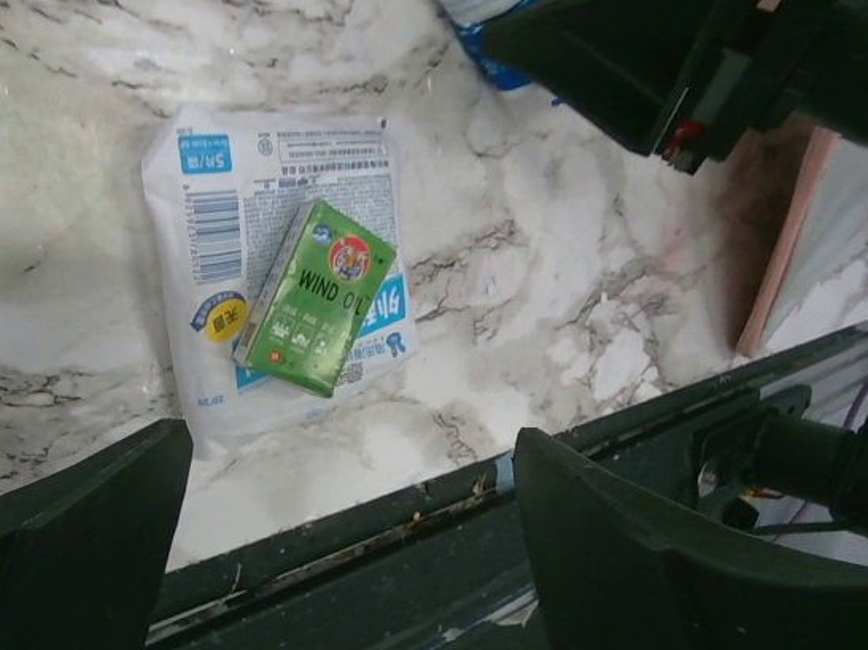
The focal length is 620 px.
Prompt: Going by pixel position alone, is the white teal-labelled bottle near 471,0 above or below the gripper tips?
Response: The white teal-labelled bottle near 471,0 appears above the gripper tips in the picture.

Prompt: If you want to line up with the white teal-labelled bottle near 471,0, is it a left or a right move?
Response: Going by the photo, right.

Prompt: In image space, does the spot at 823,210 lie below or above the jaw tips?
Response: In the picture, the spot at 823,210 is above the jaw tips.

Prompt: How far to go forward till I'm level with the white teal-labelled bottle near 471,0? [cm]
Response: About 17.1 cm along the axis.

